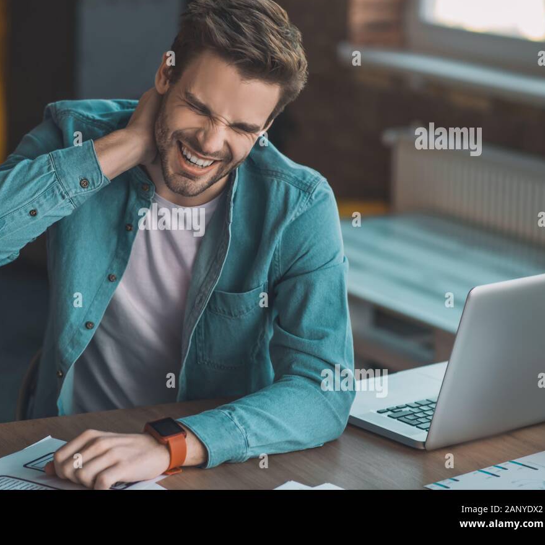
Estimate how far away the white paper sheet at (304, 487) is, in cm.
141.7
